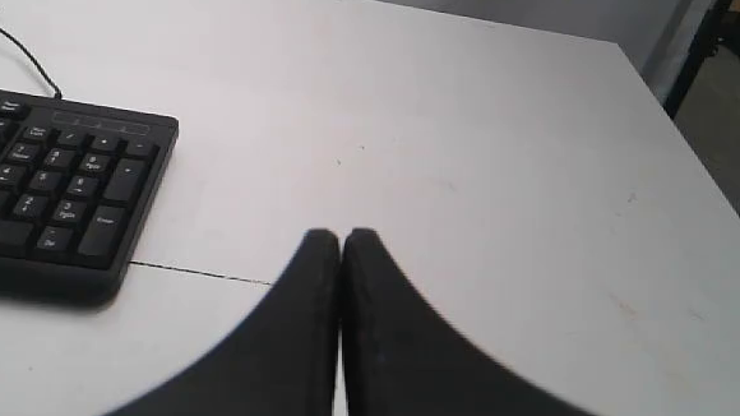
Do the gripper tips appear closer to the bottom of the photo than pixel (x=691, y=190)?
Yes.
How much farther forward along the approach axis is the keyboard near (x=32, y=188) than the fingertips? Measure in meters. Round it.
0.20 m along the approach axis.
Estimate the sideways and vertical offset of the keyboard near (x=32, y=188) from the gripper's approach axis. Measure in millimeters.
It's 154 mm left and 69 mm down in the gripper's frame.
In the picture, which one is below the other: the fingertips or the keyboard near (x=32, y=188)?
In the picture, the fingertips are below the keyboard near (x=32, y=188).
